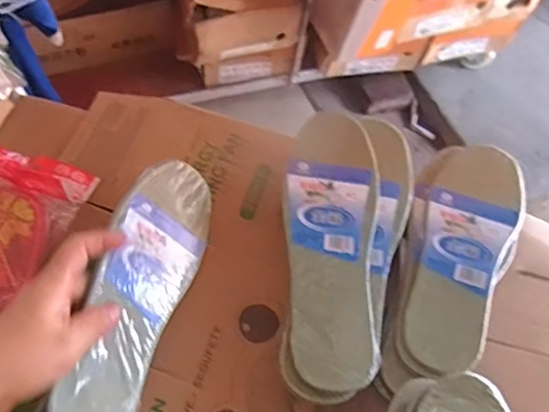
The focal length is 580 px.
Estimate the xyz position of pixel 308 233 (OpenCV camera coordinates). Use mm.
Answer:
(26, 23, 476)

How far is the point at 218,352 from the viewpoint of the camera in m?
0.456

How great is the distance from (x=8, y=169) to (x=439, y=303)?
366mm

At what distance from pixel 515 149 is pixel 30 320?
114.3 centimetres

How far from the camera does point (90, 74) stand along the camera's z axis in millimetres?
1048

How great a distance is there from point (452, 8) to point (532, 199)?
17.28 inches

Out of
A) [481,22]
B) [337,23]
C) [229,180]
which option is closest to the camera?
[229,180]

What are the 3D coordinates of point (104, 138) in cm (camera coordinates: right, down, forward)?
(-16.4, -6.4, 55.1)

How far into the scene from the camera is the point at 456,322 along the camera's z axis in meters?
0.458

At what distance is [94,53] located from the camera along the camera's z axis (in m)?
1.028

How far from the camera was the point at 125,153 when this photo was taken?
547 millimetres

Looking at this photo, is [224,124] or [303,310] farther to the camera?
[224,124]

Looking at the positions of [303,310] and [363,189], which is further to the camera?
[363,189]

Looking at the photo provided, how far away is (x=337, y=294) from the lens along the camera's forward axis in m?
0.450

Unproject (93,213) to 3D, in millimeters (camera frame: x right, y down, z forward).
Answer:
(-157, 7, 491)

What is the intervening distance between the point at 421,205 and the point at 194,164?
8.10 inches

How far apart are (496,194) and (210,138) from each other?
262 millimetres

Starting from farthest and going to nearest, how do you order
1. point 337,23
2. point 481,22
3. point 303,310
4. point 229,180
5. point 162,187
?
point 481,22 → point 337,23 → point 229,180 → point 162,187 → point 303,310

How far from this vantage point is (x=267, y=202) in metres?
0.533

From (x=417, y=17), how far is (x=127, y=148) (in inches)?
26.17

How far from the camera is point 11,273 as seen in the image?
0.432m

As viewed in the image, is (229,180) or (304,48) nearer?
(229,180)

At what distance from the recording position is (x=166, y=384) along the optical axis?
433mm
